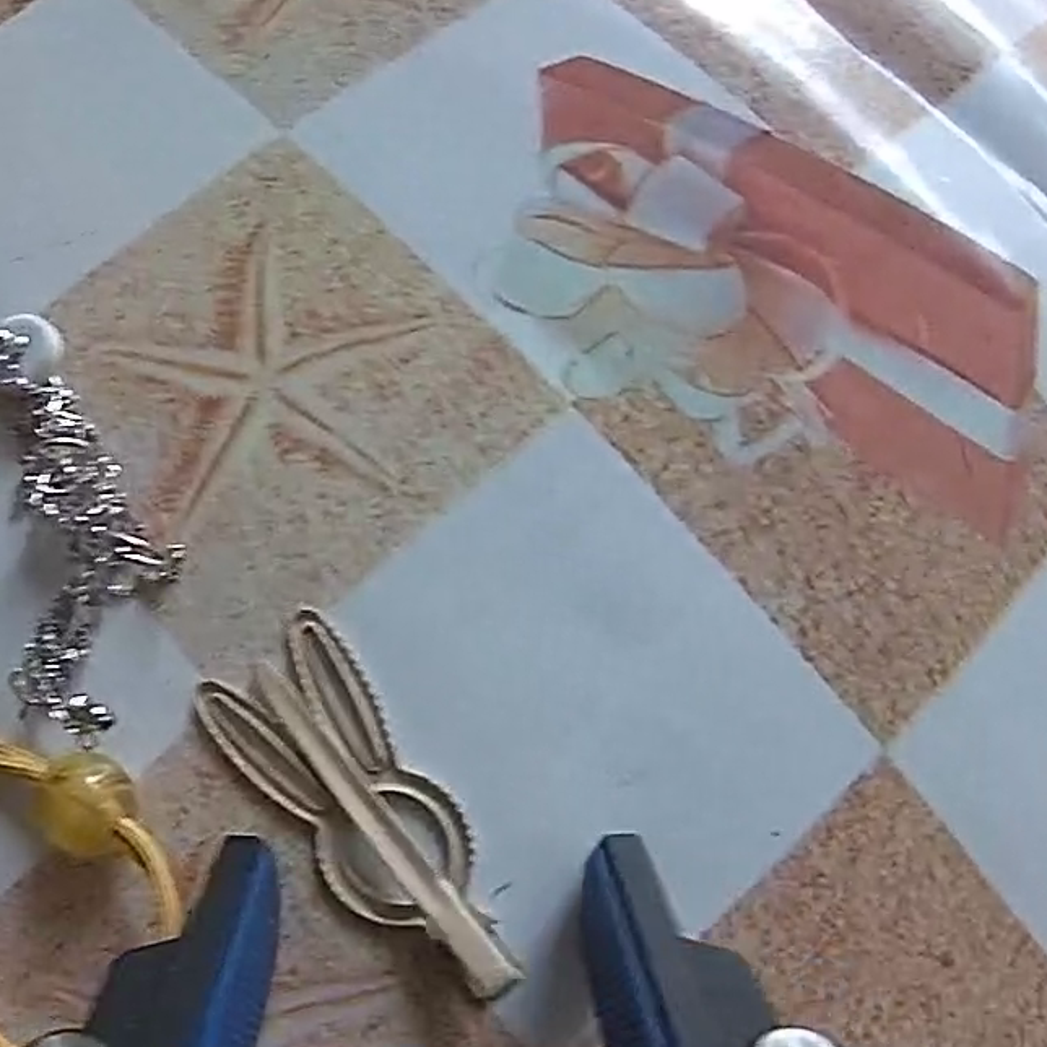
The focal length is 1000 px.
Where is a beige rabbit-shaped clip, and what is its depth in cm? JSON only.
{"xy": [311, 745], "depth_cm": 13.0}
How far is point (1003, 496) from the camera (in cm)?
13.6
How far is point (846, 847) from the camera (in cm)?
12.8
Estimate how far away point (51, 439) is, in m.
0.138
